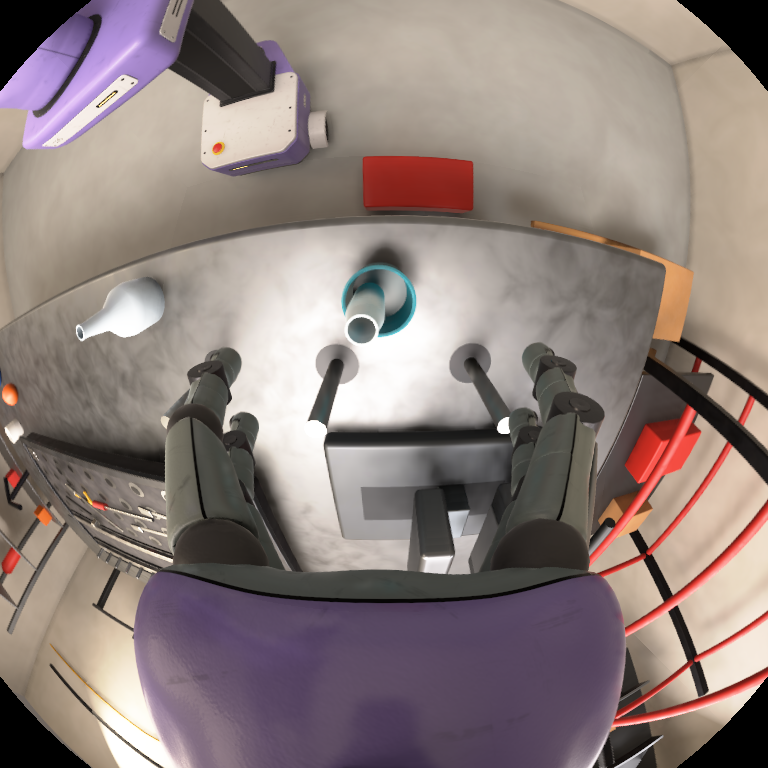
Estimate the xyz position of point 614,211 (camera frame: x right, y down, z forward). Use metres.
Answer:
(1.032, -0.772, 0.847)

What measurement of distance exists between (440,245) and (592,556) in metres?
1.276

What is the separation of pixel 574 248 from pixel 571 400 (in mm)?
357

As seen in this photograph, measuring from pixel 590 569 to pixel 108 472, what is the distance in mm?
3004

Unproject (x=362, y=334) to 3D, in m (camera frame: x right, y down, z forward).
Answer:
(-0.019, -0.045, 0.258)

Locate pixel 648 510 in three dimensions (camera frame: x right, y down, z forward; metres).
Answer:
(1.277, 0.611, 0.893)

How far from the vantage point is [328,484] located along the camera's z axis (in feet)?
1.644

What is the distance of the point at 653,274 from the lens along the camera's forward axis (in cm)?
30.5

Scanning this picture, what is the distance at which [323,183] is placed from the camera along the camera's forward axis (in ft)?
2.856

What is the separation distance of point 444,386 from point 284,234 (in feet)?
0.960

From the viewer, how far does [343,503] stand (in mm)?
474

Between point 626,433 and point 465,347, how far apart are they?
956 millimetres

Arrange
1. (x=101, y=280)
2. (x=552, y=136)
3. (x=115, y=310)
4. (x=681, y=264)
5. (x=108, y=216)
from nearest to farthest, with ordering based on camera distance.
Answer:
(x=115, y=310) < (x=101, y=280) < (x=552, y=136) < (x=108, y=216) < (x=681, y=264)

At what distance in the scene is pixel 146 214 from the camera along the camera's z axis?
2.784ft

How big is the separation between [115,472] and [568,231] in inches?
58.63

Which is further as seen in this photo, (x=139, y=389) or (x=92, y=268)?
(x=92, y=268)

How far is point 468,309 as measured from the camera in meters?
0.351

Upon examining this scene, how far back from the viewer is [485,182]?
2.817 feet

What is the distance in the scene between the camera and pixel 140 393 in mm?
412

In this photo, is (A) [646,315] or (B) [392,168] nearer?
(A) [646,315]

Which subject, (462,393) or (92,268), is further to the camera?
(92,268)

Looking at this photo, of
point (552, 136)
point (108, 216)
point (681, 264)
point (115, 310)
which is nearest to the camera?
point (115, 310)

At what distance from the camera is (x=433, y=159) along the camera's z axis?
28.40 inches
